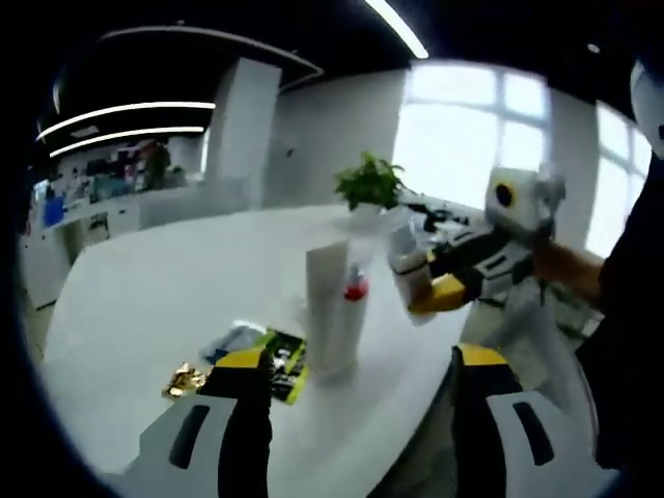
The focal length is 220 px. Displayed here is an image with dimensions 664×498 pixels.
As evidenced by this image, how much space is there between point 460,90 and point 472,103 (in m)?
0.21

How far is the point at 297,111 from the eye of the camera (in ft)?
9.02

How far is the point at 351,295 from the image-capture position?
0.25m

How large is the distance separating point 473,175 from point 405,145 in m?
0.83

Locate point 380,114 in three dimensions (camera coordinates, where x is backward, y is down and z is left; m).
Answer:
(-2.241, -1.685, -0.310)

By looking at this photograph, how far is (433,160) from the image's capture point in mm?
2109

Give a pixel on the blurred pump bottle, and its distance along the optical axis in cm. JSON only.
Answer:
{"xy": [399, 233], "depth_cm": 15.8}

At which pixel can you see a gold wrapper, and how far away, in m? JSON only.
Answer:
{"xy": [186, 381], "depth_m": 0.191}

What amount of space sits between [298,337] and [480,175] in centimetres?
230.3

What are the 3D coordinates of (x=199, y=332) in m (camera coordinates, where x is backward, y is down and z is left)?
(-0.283, 0.127, 0.256)

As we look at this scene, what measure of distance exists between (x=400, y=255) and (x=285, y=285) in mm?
373

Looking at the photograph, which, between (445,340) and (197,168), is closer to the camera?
(445,340)

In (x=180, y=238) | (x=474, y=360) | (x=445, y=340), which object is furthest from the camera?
(x=180, y=238)

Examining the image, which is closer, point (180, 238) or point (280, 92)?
point (180, 238)

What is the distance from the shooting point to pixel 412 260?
0.531 feet

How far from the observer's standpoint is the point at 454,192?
6.816 feet

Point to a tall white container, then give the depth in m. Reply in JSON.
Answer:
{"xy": [327, 297], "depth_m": 0.208}

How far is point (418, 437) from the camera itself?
0.19m

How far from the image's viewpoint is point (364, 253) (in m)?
0.75

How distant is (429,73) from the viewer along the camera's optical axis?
1.81 m

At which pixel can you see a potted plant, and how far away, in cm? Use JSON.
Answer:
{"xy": [371, 182], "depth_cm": 100.8}

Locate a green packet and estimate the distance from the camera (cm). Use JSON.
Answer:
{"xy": [282, 363], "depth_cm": 27.1}

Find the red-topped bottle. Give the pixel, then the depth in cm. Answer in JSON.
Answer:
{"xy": [355, 284], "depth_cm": 25.1}
